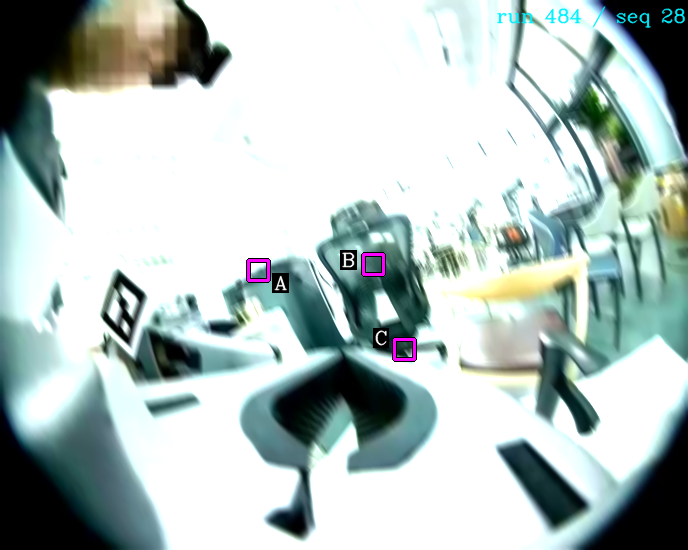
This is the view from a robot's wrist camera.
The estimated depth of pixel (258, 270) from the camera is 97.8 cm.
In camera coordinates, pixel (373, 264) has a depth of 86.6 cm.
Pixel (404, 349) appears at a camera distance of 104.5 cm.
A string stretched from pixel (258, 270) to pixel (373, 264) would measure 72.3 cm.
